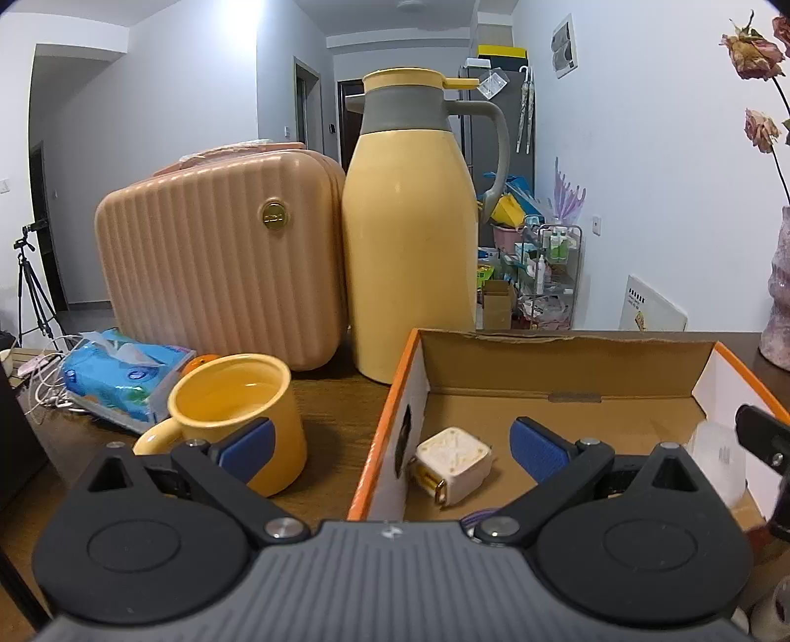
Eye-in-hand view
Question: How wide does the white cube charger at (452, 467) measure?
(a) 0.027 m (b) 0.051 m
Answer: (b) 0.051 m

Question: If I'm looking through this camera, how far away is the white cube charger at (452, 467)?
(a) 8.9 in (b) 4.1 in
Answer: (a) 8.9 in

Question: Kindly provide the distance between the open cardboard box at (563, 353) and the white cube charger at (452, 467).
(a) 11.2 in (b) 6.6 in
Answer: (b) 6.6 in

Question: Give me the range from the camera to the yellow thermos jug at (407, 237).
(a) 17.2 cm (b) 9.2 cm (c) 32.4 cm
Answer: (c) 32.4 cm

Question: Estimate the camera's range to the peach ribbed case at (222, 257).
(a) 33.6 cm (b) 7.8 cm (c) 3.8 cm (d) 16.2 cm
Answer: (a) 33.6 cm

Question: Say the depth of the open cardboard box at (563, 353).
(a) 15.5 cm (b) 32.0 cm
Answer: (b) 32.0 cm

